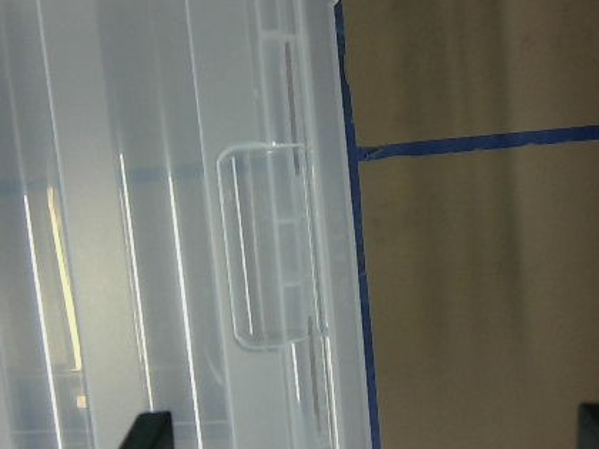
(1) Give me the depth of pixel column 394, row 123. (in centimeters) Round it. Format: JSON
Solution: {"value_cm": 44}
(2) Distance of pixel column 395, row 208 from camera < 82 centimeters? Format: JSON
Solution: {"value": true}
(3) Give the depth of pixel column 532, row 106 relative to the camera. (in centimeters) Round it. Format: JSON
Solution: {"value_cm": 44}
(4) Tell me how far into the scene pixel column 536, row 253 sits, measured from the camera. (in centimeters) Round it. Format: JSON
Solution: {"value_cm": 45}
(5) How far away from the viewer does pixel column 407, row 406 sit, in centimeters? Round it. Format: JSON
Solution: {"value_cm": 48}
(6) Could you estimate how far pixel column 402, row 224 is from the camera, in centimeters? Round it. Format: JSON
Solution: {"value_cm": 45}
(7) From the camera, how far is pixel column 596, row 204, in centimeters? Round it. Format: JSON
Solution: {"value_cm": 44}
